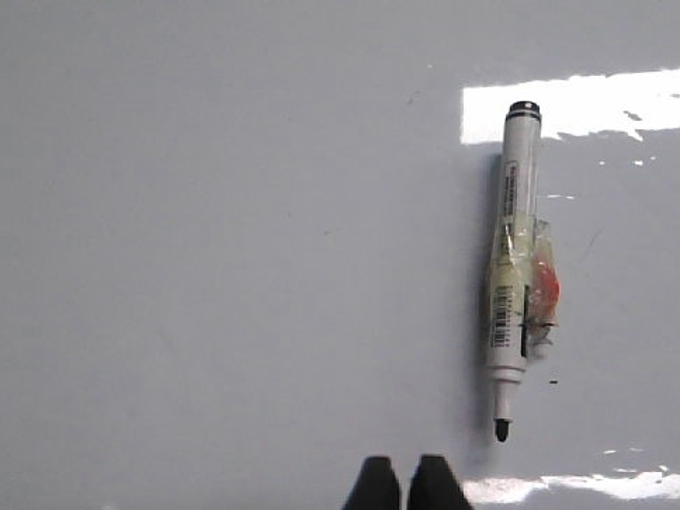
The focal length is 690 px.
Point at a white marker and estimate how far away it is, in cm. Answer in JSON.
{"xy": [513, 281], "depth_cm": 26.2}
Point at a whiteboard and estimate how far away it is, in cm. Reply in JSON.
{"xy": [207, 281], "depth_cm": 28.7}
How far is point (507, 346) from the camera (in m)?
0.254
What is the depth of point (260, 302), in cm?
28.4
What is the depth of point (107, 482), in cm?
26.4
